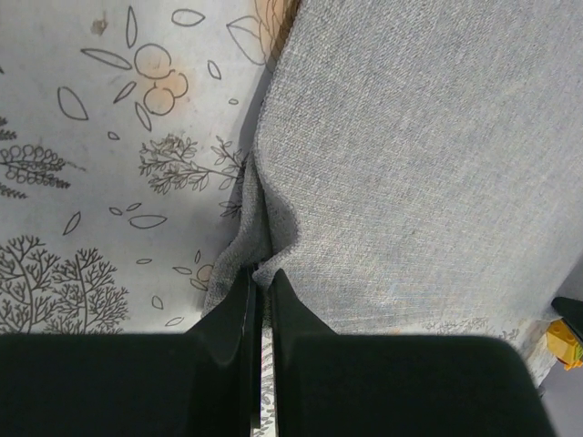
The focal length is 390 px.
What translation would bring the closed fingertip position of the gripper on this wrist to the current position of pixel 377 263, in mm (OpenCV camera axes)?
(54, 3, 56)

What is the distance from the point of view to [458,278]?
0.277m

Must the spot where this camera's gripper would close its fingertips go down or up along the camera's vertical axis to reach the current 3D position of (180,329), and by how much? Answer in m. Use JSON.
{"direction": "down", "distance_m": 0.021}

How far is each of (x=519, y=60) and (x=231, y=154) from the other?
16.2 centimetres

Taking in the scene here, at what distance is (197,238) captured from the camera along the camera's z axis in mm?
130

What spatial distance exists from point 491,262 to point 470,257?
3.9cm

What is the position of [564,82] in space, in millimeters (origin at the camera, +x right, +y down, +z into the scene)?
(162, -81, 240)

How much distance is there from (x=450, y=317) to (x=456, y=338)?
0.292 meters

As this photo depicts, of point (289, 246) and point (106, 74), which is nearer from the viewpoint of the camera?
point (106, 74)

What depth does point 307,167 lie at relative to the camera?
5.73 inches

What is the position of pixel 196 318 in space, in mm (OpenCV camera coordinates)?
(-36, 38, 145)

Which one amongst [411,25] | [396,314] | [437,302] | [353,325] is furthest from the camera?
[437,302]

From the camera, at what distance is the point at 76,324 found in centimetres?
11.7

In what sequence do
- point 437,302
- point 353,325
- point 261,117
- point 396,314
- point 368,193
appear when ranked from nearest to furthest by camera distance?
point 261,117 → point 368,193 → point 353,325 → point 396,314 → point 437,302

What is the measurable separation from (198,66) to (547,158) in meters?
0.265

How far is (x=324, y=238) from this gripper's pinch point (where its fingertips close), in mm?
34

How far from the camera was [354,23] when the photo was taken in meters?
0.130

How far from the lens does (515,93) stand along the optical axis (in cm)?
21.2

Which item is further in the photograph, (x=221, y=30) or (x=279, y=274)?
(x=279, y=274)

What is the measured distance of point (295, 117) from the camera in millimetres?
132

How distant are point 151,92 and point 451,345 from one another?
0.312 ft

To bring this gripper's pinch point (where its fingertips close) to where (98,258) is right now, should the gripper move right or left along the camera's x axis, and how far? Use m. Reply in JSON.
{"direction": "left", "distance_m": 0.047}

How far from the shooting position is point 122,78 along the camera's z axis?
9.6cm

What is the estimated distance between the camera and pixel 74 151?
0.315ft

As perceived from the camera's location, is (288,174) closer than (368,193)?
Yes

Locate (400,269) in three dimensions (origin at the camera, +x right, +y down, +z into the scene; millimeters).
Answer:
(60, 29, 222)

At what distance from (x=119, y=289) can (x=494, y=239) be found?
257mm
